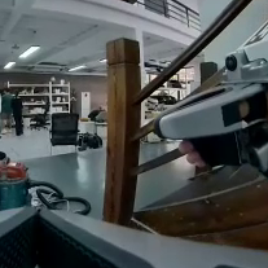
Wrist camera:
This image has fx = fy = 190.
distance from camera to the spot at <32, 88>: 532 centimetres.
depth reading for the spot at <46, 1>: 243 centimetres.
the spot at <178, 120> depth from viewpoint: 19 centimetres.
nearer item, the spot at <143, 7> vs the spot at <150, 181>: The spot at <150, 181>.
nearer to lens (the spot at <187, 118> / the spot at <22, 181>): The spot at <187, 118>.
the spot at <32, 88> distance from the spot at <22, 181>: 491 centimetres.
